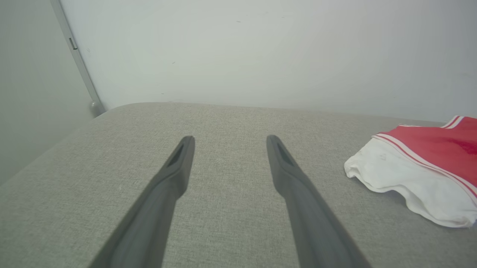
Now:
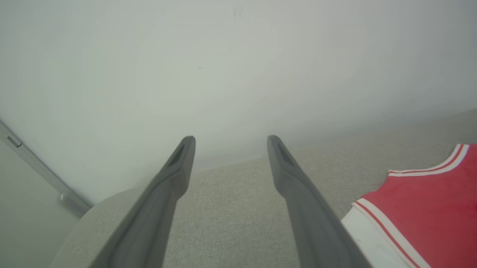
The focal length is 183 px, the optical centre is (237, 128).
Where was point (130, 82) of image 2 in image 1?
[178, 17]
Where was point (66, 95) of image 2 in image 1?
[124, 15]
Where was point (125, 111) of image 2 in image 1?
[166, 42]
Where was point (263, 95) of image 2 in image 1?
[284, 59]
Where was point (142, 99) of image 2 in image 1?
[182, 35]
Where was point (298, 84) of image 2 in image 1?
[317, 57]
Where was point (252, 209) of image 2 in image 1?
[246, 123]
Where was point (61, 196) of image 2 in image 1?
[92, 104]
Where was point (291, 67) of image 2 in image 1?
[315, 40]
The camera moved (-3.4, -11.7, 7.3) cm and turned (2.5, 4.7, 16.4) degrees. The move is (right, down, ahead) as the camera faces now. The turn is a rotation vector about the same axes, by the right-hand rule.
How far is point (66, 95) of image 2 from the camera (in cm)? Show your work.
Match in image 1: (124, 15)
Lens distortion: too large to triangulate
Estimated depth ~ 42.6 cm
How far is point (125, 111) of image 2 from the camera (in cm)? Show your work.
Match in image 1: (166, 42)
Lens distortion: small
Corrected for the turn = (166, 42) rotated by (-2.5, -4.7, -16.4) degrees = (129, 74)
Parallax in y = 74 - 111 = -37 px
Pixels from centre = 74 - 128 = -54 px
Depth = (focal length * move down - pixels from centre * move ahead) / parallax = (183 * (-11.7) - (-54) * 7.3) / (-37) = (-2141.1 - (-394.2)) / (-37) = -1746.9 / (-37) = 47.2 cm
